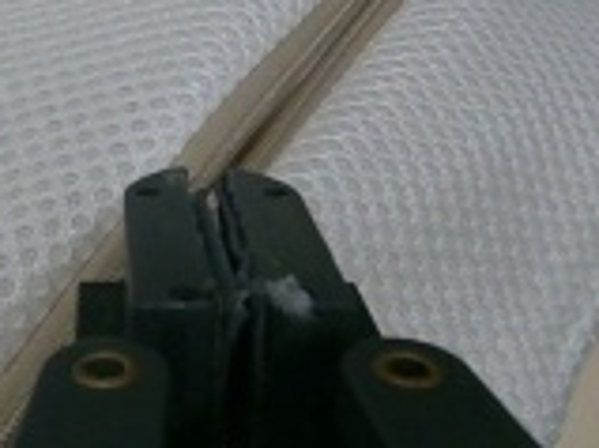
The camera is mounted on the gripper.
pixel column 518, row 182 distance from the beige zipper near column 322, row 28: 0.050 meters.
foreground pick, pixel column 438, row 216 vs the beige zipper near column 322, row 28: Pixel column 438, row 216.
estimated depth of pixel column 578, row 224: 0.169 meters.
